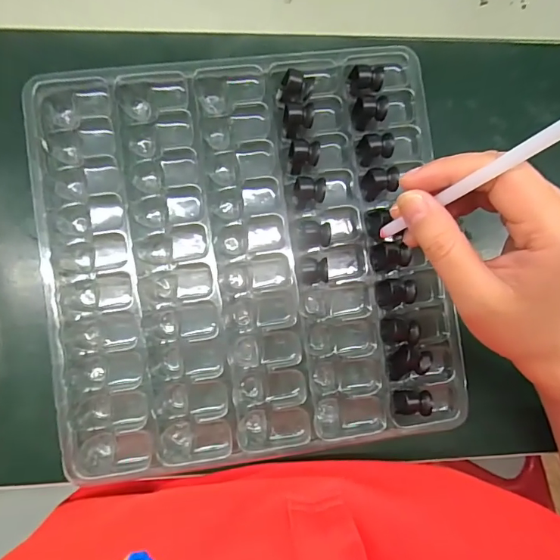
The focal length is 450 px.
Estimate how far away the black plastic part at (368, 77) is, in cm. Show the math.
Endpoints: (347, 77), (384, 77)
Actual size ~ 2.4 cm
Size in pixels = 384 - 347 = 37 px
Distance from the camera = focal length * actual size / size in pixels = 450 * 2.4 / 37 = 29.2 cm
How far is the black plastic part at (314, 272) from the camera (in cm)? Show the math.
Endpoints: (300, 271), (328, 271)
Actual size ~ 1.8 cm
Size in pixels = 328 - 300 = 28 px
Distance from the camera = focal length * actual size / size in pixels = 450 * 1.8 / 28 = 28.9 cm
